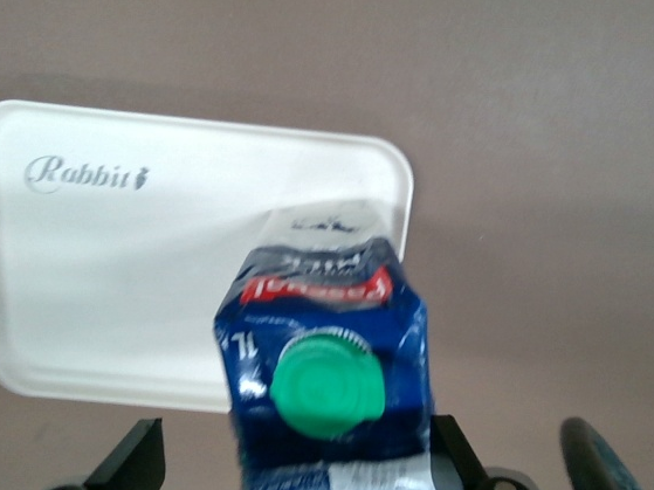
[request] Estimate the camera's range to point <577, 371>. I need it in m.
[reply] 0.365m
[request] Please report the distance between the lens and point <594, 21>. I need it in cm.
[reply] 31.0cm
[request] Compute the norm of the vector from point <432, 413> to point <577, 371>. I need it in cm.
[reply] 27.6cm
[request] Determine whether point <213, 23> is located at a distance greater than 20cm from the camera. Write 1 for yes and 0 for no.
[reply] 1
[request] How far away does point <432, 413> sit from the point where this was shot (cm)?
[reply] 15.2cm
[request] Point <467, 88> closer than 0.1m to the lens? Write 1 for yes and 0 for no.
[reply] 0
